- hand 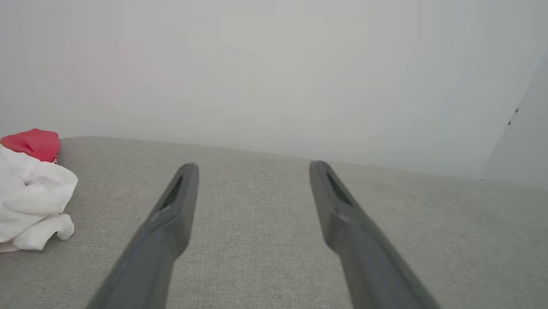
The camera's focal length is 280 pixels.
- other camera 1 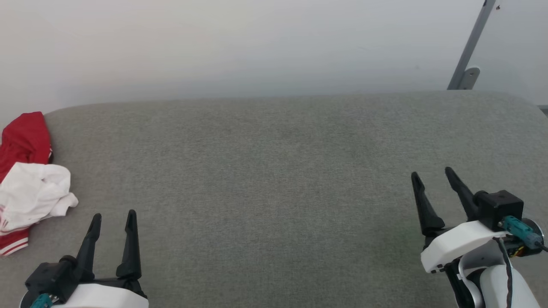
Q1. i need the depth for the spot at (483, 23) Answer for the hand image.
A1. 58.9 centimeters

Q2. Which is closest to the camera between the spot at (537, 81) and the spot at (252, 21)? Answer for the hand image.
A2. the spot at (252, 21)

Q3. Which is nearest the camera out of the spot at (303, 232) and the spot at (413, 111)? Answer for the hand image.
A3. the spot at (303, 232)

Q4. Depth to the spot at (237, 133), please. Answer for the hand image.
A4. 64.3 centimeters

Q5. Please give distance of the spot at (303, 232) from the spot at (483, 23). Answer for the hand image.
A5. 61.8 centimeters

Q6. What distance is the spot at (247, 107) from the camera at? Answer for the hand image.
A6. 61.5 centimeters

